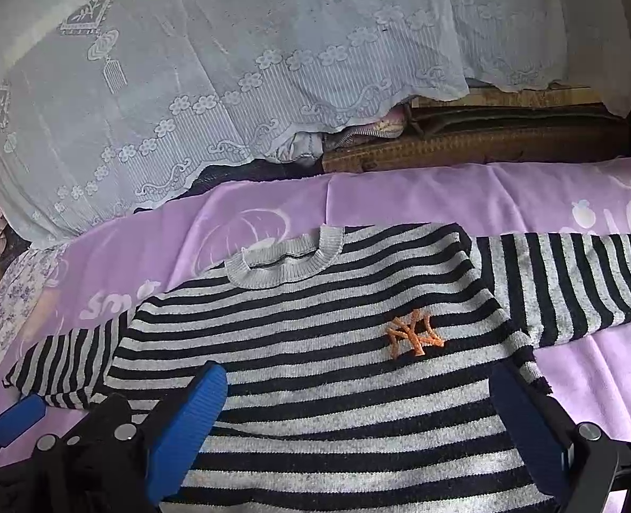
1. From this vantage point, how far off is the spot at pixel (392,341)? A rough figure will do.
262 mm
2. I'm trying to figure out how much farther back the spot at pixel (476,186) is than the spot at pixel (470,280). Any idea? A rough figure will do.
94 mm
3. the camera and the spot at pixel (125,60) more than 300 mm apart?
Yes
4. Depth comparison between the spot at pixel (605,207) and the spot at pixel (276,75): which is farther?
The spot at pixel (276,75)
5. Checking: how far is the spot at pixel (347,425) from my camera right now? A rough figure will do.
209 mm
